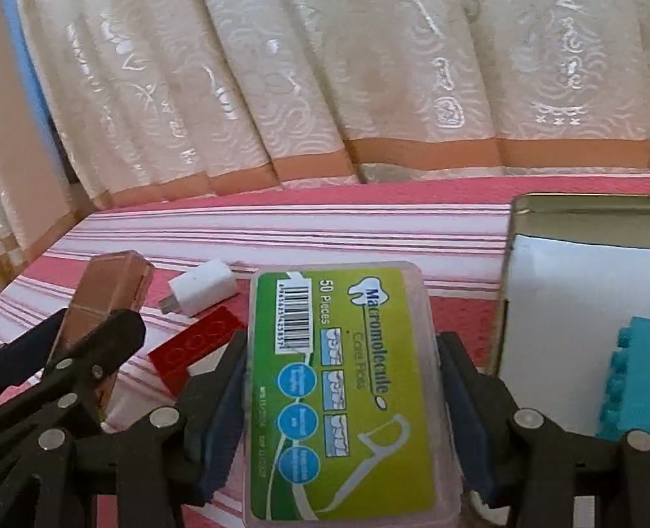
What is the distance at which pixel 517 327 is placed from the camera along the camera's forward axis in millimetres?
198

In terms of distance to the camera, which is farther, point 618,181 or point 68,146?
point 68,146

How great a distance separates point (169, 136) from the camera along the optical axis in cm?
46.1

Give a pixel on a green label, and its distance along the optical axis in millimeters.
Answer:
(345, 386), 97 millimeters

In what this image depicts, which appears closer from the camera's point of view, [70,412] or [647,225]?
[70,412]

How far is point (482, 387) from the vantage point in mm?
86

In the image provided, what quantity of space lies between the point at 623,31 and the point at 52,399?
0.43 metres

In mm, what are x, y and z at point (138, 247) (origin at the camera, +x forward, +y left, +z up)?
(431, 217, 16)

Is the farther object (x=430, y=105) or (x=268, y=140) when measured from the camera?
(x=268, y=140)

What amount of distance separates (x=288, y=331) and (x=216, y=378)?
0.02m

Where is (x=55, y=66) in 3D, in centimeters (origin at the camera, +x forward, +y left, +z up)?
(43.5, 40.1, 27.9)

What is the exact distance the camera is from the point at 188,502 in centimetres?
6.7

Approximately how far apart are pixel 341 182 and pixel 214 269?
18.2cm

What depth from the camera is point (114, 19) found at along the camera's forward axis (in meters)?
0.37

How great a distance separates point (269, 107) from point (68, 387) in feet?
1.10

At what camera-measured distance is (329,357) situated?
10.1 cm

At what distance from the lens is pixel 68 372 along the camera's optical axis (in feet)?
0.36

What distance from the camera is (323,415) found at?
9.3cm
